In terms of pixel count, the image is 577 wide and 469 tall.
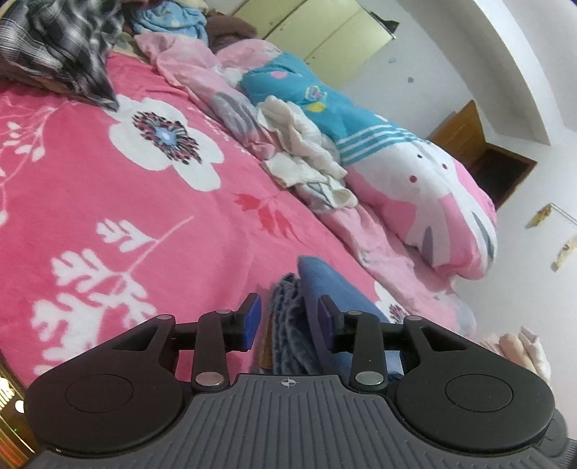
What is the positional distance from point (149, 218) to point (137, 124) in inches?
7.60

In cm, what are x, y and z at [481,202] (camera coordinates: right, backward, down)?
(66.2, -76.0, -12.4)

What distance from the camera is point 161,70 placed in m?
0.526

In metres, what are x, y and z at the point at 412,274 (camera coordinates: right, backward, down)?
(0.350, -0.716, 0.105)

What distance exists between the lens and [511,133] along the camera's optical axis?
2.066 metres

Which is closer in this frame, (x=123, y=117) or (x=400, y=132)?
(x=123, y=117)

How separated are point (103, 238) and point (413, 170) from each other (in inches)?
29.23

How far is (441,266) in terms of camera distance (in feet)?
2.585

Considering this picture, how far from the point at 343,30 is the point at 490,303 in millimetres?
2320

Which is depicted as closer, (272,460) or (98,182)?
(272,460)

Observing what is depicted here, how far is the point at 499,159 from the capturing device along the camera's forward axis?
2.104 metres

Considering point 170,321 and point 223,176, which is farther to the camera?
point 223,176

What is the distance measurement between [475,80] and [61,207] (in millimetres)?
3218

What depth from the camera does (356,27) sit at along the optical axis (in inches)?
62.87

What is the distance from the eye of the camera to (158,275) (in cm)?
18.2

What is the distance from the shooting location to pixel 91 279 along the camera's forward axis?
132 mm

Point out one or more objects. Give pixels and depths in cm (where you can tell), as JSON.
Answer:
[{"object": "checked garment", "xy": [61, 47]}, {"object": "folded blue garment", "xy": [329, 281]}, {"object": "pink flowered bedspread", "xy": [126, 188], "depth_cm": 21.7}]

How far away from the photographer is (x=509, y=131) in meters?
2.091
